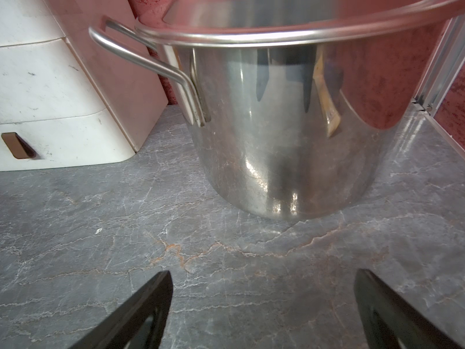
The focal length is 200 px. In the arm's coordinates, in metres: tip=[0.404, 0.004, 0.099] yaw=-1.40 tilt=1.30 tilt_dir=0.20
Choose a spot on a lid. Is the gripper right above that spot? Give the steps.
Lid: at (255, 29)
Spot straight below the gripper: (271, 327)
Error right in the picture ~ 0.004 m
Error up in the picture ~ 0.073 m
Picture right, in the arm's axes = (cos(yaw), sin(yaw)) = (cos(-1.40), sin(-1.40)) = (0.170, -0.985)
Picture up, in the arm's axes = (-sin(yaw), cos(yaw)) = (0.985, 0.170)
Move = error right * picture right + error up * picture up = 0.004 * (0.170, -0.985) + 0.073 * (0.985, 0.170) = (0.073, 0.008) m
Goal = tip + move = (0.404, 0.004) + (0.073, 0.008) = (0.477, 0.012) m
Distance to move = sqrt(0.073**2 + 0.008**2) = 0.073 m
Lined up (within 0.02 m)? 0.073 >= 0.02, so no
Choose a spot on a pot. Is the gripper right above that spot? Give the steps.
Pot: at (272, 117)
Spot straight below the gripper: (271, 327)
Error right in the picture ~ 0.010 m
Error up in the picture ~ 0.081 m
Picture right, in the arm's axes = (cos(yaw), sin(yaw)) = (cos(-1.40), sin(-1.40)) = (0.170, -0.985)
Picture up, in the arm's axes = (-sin(yaw), cos(yaw)) = (0.985, 0.170)
Move = error right * picture right + error up * picture up = 0.010 * (0.170, -0.985) + 0.081 * (0.985, 0.170) = (0.081, 0.004) m
Goal = tip + move = (0.404, 0.004) + (0.081, 0.004) = (0.485, 0.008) m
Distance to move = sqrt(0.081**2 + 0.004**2) = 0.081 m
Lined up (within 0.02 m)? 0.081 >= 0.02, so no
